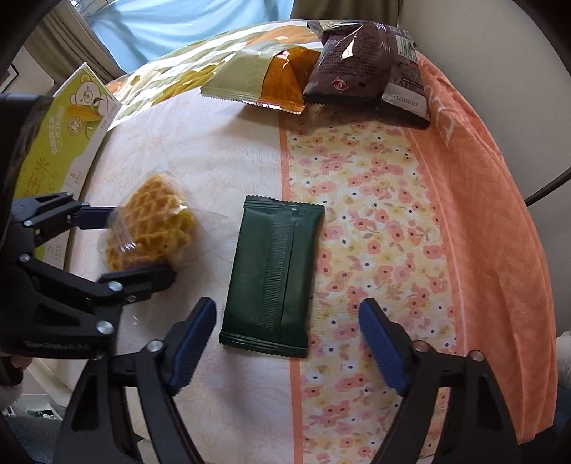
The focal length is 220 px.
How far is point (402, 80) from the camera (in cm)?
11.9
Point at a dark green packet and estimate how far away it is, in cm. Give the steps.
Location: (275, 275)
Edge pixels: (232, 270), (313, 282)
Apparent size = √((313 - 232)² + (282 - 270)²) = 82 px
True size ≈ 4.9 cm
Depth = focal length · true size / apparent size = 220 · 4.9 / 82 = 13.1 cm
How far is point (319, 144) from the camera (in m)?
0.157
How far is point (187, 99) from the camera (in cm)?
21.5
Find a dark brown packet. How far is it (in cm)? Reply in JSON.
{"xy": [360, 64], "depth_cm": 11.7}
